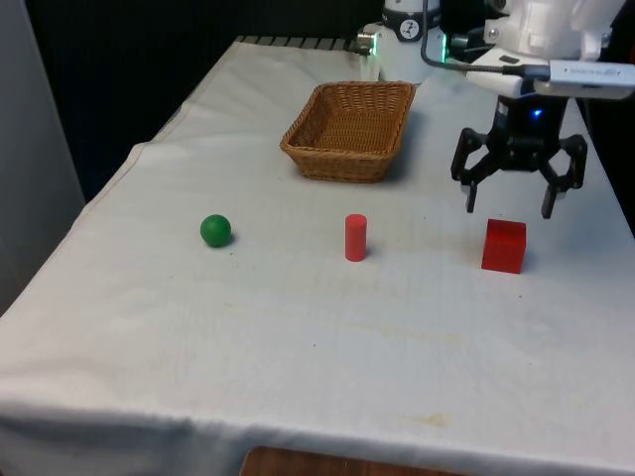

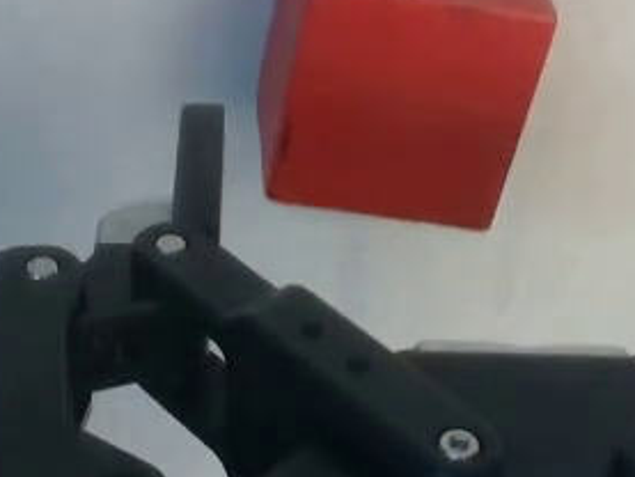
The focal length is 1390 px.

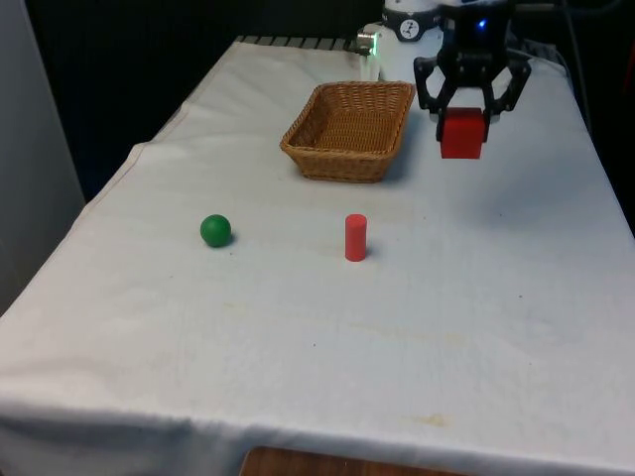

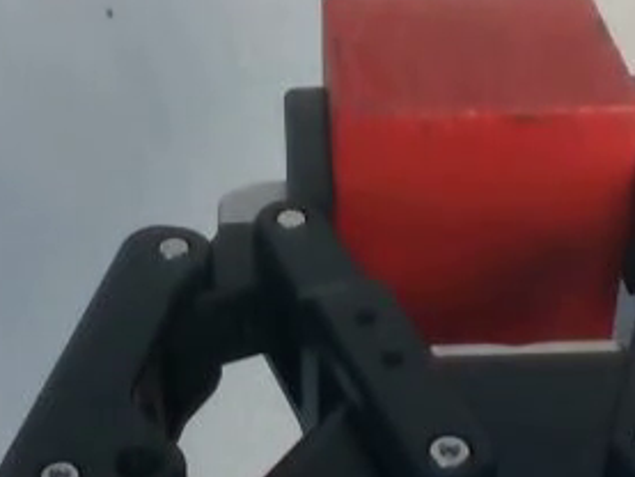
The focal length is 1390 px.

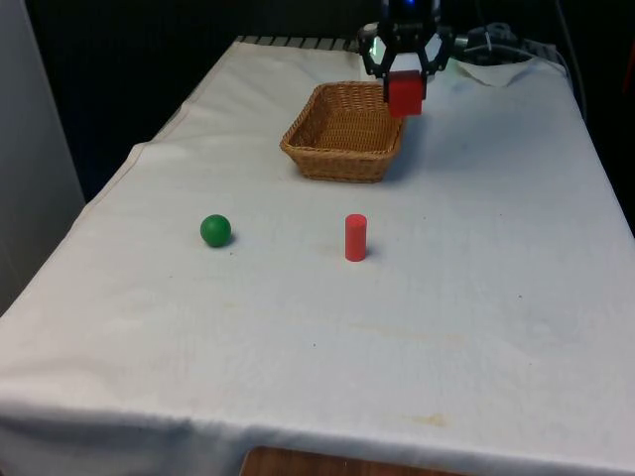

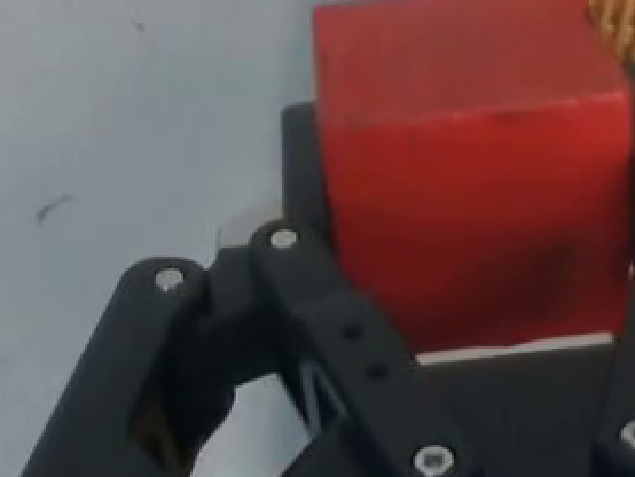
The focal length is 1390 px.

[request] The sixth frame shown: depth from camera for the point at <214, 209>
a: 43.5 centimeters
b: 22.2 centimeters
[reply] a
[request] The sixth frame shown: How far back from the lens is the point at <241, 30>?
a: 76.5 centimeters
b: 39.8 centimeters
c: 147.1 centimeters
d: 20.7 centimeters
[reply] b
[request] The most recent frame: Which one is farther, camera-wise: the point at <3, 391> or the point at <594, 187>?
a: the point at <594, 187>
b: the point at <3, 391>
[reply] b
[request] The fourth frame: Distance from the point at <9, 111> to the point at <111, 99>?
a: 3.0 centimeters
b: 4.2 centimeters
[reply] a
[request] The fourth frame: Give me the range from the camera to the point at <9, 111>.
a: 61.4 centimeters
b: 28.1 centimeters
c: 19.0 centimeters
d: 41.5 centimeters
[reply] d
